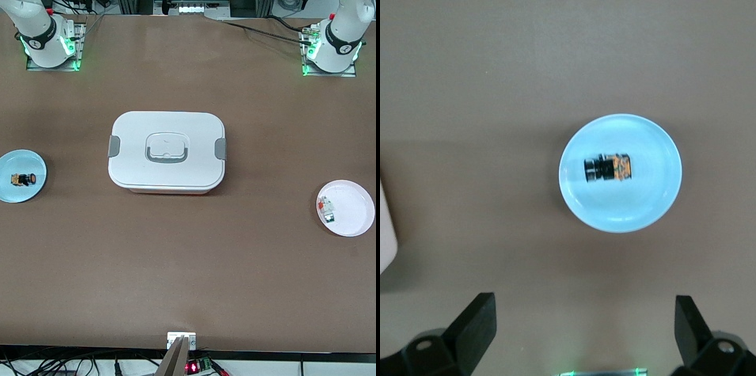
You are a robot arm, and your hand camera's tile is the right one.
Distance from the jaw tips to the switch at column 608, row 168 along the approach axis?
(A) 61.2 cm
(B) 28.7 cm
(B) 28.7 cm
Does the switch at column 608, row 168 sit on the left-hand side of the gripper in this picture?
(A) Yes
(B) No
(B) No
